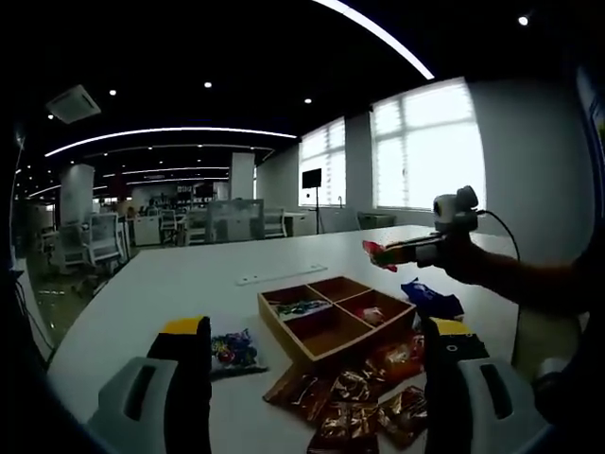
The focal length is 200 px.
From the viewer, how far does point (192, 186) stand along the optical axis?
17.072 feet

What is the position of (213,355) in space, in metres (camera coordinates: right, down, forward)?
(-0.132, 0.164, 0.194)

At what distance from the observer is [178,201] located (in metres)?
5.163

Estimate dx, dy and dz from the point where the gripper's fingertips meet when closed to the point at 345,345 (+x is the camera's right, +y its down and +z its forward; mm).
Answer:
(39, 88, 80)

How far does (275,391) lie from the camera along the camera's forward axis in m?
0.164

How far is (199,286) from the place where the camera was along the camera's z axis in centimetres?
45.5

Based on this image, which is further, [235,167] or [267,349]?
[235,167]

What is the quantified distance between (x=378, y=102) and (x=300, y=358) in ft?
11.527

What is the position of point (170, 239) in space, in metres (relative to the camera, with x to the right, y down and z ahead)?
(-3.881, 0.294, 4.316)

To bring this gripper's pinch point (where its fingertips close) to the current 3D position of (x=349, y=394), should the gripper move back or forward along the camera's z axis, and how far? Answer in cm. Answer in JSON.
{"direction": "forward", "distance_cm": 3.1}

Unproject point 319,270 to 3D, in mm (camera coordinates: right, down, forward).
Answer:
(17, 133, 618)

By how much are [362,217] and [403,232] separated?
1.359 meters

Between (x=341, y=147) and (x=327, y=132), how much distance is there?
62.0 cm

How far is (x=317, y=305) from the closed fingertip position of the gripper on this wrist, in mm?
201

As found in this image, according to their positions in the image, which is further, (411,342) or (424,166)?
(424,166)

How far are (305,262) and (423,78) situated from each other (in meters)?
2.956

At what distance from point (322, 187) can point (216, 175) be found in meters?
3.770

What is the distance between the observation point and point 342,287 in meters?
0.442

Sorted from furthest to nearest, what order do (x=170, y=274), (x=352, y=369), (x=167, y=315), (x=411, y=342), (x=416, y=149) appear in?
(x=416, y=149)
(x=170, y=274)
(x=167, y=315)
(x=411, y=342)
(x=352, y=369)

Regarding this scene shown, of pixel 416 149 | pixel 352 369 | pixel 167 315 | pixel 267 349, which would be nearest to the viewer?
pixel 352 369

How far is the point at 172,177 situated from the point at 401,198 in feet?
21.600

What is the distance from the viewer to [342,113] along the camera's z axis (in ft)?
10.864

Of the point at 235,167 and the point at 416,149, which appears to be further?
the point at 235,167

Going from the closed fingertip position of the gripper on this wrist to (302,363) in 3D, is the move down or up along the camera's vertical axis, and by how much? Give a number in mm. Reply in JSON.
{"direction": "down", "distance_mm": 114}

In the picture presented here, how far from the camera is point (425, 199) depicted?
230.9 centimetres

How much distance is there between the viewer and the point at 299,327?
27.6 cm

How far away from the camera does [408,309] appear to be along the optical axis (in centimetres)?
27.5
